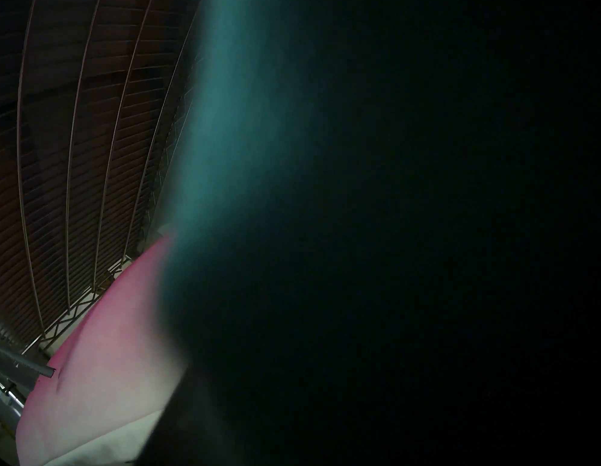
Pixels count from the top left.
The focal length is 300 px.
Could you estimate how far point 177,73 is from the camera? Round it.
About 18 inches.

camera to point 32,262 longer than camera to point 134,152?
No.

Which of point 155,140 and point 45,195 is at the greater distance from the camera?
Point 155,140.

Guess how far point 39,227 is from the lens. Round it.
About 15 inches.

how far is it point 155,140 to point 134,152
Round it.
About 2 inches.

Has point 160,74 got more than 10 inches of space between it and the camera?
Yes.

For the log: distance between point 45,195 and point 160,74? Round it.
About 9 inches.

